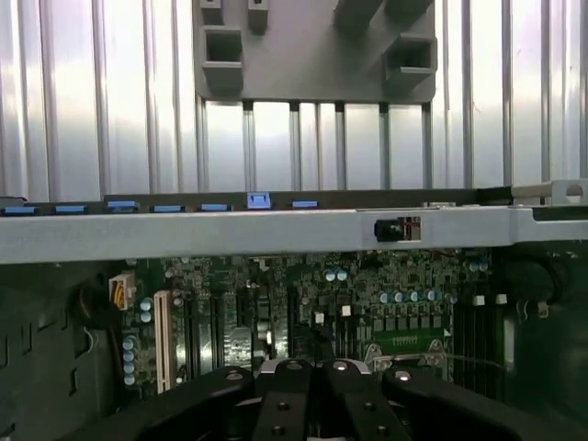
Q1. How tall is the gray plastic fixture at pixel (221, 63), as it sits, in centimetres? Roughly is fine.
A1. Roughly 4 cm

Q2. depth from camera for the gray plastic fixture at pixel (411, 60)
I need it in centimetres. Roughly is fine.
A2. Roughly 30 cm

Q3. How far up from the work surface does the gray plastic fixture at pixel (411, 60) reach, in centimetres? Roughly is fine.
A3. Roughly 4 cm

